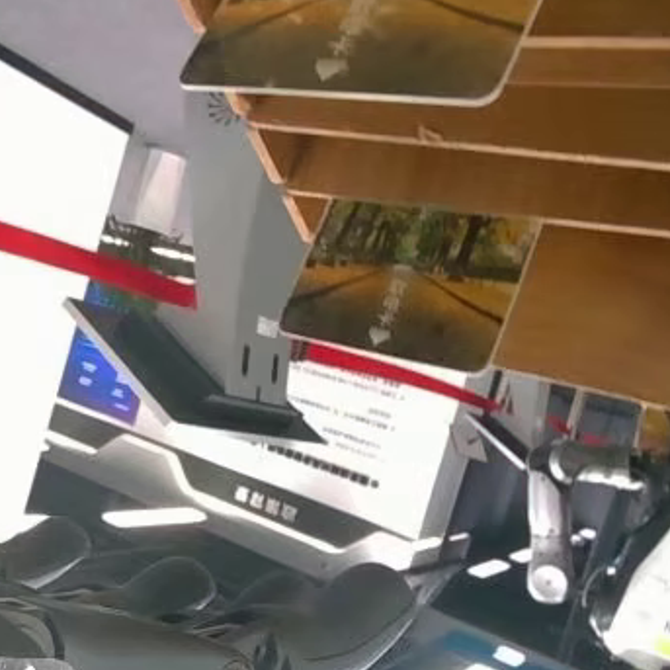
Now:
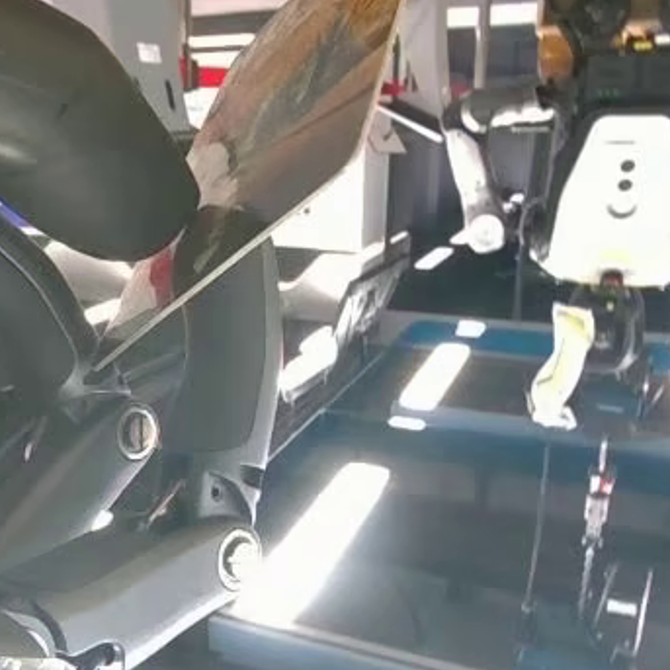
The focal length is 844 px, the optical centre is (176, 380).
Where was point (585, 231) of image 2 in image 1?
[652, 617]
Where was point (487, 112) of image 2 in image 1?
[575, 465]
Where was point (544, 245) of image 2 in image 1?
[606, 614]
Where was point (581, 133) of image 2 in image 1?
[667, 518]
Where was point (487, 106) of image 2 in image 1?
[576, 459]
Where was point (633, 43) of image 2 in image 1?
out of view
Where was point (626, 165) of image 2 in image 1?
out of view
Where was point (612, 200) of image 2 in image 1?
out of view
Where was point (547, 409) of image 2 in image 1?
out of view
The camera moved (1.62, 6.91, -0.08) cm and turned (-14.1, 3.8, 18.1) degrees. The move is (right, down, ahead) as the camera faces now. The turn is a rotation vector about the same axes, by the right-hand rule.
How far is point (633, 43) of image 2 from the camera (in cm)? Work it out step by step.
In image 1: out of view, so can't triangulate
Estimated depth ≈ 178.8 cm
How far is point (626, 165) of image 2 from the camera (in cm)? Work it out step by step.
In image 1: out of view, so can't triangulate
Estimated depth ≈ 176.7 cm
